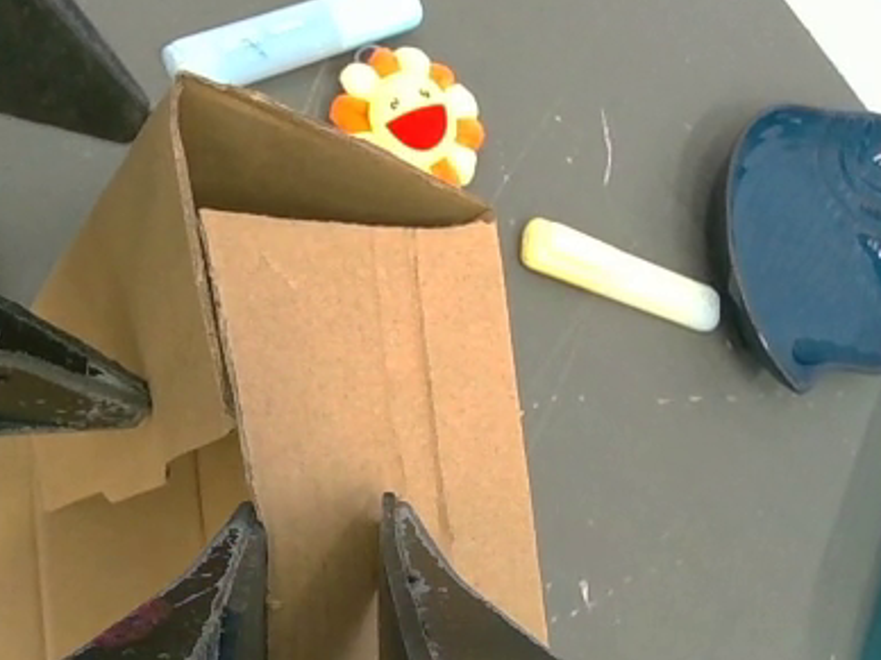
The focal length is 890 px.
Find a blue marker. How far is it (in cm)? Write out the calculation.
Location: (239, 53)
Edge pixels: (284, 6), (302, 65)
Size in pixels = √((302 − 284)² + (65 − 6)²) = 62 px
Real size ≈ 2.4 cm
Depth = focal length × real size ÷ size in pixels = 890 × 2.4 ÷ 62 = 34.5 cm
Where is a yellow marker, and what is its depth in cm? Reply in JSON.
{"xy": [557, 250], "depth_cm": 39.9}
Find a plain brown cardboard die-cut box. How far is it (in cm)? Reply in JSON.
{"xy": [298, 291], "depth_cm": 15.2}
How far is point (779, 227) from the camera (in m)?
0.48
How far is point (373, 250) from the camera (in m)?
0.16
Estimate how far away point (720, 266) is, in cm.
45.2
